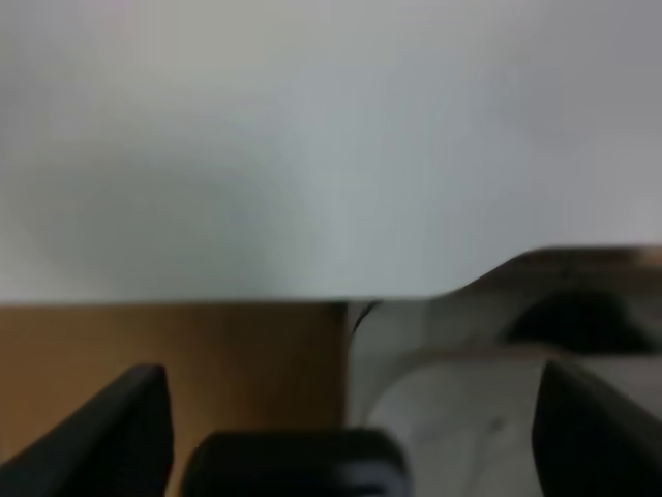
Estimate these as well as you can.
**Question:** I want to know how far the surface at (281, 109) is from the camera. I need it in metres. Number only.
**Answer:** 0.245

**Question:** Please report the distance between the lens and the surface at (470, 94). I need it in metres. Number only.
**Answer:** 0.245

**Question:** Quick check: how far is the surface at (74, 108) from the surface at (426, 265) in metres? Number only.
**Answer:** 0.152

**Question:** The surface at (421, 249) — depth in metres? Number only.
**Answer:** 0.258

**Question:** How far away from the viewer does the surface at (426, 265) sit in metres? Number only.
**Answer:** 0.260

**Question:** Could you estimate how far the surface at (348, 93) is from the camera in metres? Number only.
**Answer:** 0.245

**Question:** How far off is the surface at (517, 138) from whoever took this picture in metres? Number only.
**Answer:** 0.248

